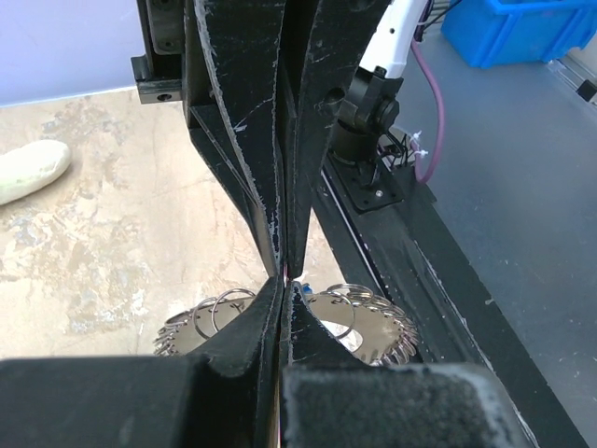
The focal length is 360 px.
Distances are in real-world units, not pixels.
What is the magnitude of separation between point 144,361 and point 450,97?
0.682 meters

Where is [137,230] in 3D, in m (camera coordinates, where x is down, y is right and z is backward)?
(0.004, -0.202, -0.438)

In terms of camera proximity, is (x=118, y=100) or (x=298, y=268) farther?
(x=118, y=100)

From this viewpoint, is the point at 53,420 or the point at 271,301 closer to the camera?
the point at 53,420

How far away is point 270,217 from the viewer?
0.133 metres

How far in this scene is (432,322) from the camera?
0.398 meters

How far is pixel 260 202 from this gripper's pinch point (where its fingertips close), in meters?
0.040

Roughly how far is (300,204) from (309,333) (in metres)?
0.057

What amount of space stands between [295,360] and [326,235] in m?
0.386

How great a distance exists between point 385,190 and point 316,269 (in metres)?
0.147

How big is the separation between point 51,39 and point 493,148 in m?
0.687

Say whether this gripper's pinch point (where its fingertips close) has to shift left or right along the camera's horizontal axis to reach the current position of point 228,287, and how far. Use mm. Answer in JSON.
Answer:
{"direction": "left", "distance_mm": 77}

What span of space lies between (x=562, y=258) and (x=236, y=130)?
1.622 feet

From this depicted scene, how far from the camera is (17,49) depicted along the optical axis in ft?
1.747

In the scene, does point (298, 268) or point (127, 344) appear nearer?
point (298, 268)

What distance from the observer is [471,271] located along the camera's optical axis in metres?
0.433

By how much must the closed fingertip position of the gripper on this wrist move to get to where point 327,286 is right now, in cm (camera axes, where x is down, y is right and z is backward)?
(4.3, 3.5, -27.0)

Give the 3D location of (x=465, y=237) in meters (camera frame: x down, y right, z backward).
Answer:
(0.013, 0.205, -0.460)

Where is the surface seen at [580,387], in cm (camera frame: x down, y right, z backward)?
(16.4, 28.2, -36.7)

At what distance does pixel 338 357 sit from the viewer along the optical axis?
75 millimetres

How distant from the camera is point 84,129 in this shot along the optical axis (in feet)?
1.716

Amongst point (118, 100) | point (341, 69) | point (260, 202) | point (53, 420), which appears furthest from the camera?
point (118, 100)

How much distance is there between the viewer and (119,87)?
2.050 feet

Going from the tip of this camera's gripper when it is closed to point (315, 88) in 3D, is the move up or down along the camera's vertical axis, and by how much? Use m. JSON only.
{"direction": "up", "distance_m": 0.065}

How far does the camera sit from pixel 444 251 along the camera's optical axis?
44.5cm

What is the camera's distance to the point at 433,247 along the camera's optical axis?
44.7 cm

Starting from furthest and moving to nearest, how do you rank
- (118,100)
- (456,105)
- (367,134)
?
(456,105) → (118,100) → (367,134)
